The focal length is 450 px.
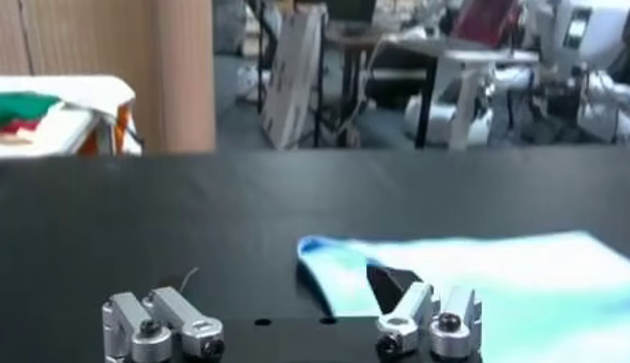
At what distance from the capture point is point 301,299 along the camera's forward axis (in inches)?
16.09

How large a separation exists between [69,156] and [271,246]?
0.39 metres

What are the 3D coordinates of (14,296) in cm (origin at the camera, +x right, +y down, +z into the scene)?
(-26.7, 10.2, 37.5)

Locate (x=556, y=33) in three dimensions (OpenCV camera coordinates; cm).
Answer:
(103.1, -63.6, 202.4)

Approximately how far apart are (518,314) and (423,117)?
2341mm

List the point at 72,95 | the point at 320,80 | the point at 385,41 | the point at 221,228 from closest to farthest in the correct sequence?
the point at 221,228 → the point at 72,95 → the point at 385,41 → the point at 320,80

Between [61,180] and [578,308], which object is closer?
[578,308]

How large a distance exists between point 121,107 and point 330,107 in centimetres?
173.2

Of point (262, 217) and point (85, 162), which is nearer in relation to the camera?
point (262, 217)

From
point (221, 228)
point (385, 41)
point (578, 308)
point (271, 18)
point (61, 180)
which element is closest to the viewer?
point (578, 308)

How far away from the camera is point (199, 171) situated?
2.071ft

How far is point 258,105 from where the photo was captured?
3.74 meters

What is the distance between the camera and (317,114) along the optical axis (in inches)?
96.65

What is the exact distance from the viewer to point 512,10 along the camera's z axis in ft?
5.91

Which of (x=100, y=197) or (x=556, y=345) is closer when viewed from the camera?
(x=556, y=345)

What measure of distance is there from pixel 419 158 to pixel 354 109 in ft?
5.91

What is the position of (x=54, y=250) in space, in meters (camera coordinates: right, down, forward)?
(-0.269, 0.072, 0.439)

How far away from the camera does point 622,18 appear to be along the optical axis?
5.997ft

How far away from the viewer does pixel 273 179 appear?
62.4cm

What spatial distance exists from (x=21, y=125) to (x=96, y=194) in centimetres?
26.6

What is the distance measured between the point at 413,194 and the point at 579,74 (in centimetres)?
134.5

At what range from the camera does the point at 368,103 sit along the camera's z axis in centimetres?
415.4

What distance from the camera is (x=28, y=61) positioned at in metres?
1.55
